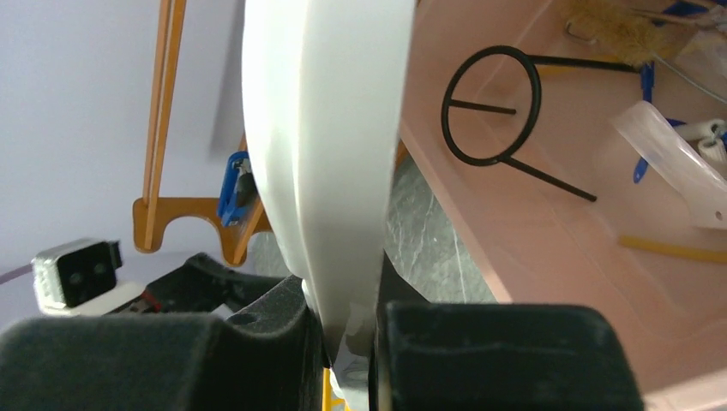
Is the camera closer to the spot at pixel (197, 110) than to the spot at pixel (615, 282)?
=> No
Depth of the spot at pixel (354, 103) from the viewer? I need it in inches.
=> The spot at pixel (354, 103) lies at roughly 2.2 in from the camera.
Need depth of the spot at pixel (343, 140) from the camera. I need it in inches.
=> From the lens, the spot at pixel (343, 140) is about 2.3 in away.
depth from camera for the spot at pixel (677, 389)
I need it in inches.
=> Measured from the camera, the spot at pixel (677, 389) is 6.2 in away.
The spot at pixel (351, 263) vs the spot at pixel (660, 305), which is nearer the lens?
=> In this photo, of the spot at pixel (351, 263) and the spot at pixel (660, 305), the one closer to the camera is the spot at pixel (351, 263).
